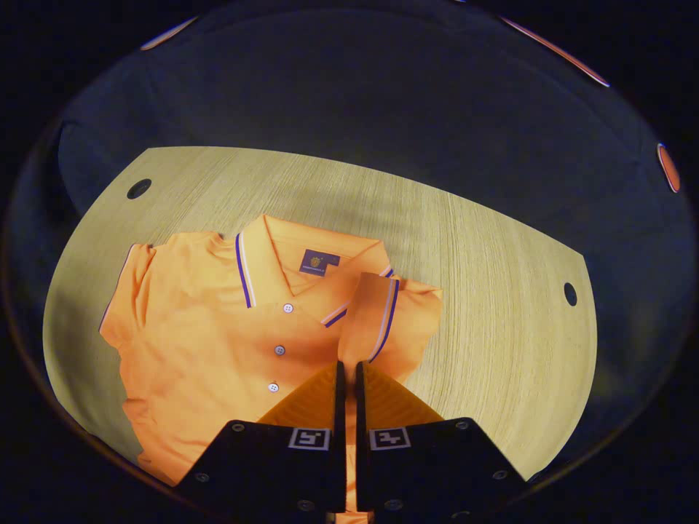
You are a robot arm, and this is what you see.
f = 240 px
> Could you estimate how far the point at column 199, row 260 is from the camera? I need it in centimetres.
Around 21.7 centimetres.
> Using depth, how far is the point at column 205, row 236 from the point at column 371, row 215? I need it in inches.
Straight line: 8.2 inches.
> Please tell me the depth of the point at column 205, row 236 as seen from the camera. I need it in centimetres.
Somewhere near 23.2 centimetres.
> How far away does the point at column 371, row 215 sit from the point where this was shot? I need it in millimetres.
Approximately 300 millimetres.
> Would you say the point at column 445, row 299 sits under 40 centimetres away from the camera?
Yes
